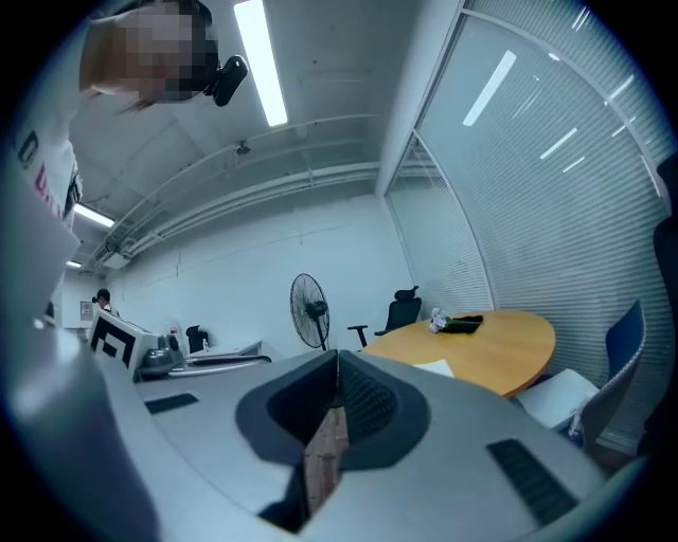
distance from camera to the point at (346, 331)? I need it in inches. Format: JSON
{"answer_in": 82.0}
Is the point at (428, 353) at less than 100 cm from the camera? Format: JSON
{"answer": true}
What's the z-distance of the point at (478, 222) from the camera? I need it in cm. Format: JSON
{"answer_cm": 87.5}
